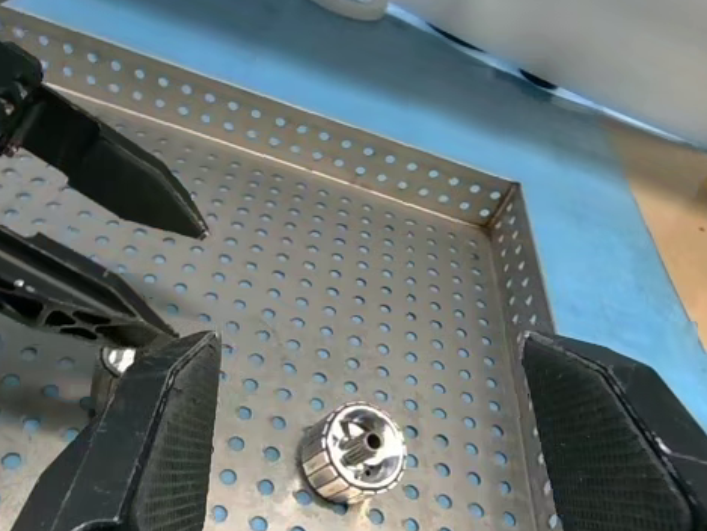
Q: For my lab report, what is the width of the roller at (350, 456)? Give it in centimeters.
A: Around 4 centimeters.
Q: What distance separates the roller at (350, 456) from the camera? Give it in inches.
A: Around 9 inches.
